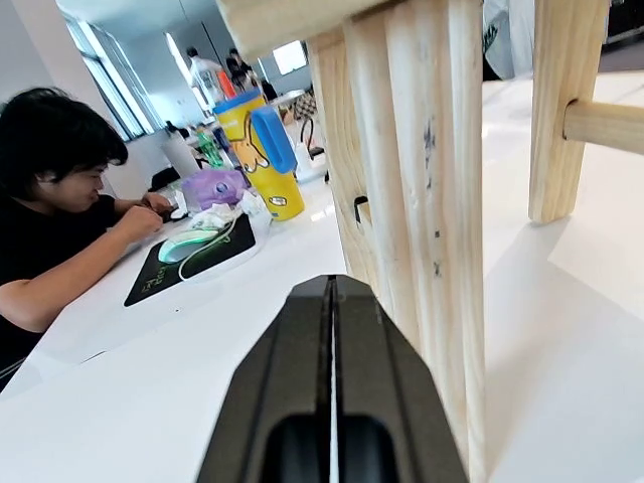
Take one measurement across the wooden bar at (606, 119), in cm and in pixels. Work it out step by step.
True size ≈ 2.7 cm
Endpoints: (603, 144), (608, 105)
Apparent size = √((608 − 603)² + (144 − 105)²) = 39 px
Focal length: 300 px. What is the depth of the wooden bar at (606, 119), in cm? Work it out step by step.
Depth = focal length × true size ÷ apparent size = 300 × 2.7 ÷ 39 = 20.8 cm
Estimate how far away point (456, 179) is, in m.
0.091
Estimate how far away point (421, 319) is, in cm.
11.7
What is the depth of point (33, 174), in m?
0.653
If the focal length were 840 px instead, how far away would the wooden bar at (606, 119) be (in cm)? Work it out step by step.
Depth = focal length × true size ÷ apparent size = 840 × 2.7 ÷ 39 = 58.2 cm
